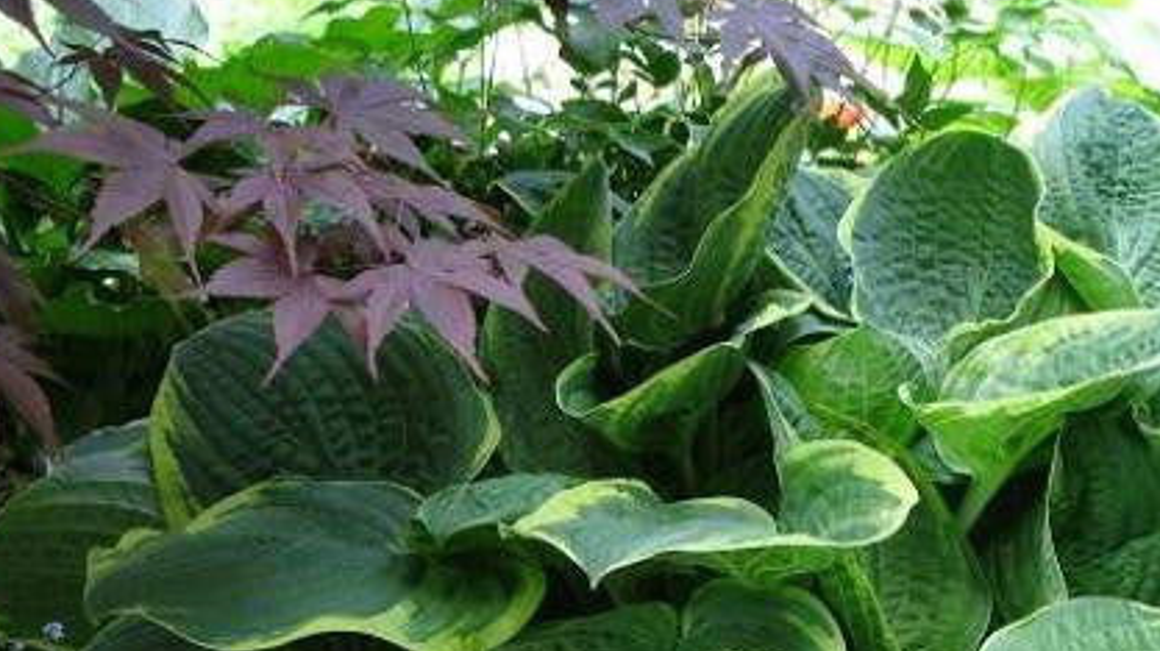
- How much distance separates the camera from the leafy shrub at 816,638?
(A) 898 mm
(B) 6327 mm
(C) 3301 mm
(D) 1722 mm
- D
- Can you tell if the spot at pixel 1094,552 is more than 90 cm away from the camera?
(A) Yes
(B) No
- A
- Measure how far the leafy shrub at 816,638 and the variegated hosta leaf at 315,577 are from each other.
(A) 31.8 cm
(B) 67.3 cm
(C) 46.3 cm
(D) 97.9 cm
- A
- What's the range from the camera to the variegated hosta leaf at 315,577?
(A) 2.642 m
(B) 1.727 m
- B
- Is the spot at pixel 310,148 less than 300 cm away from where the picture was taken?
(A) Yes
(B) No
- A
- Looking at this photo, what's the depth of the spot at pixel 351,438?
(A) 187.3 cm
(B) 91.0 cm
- A
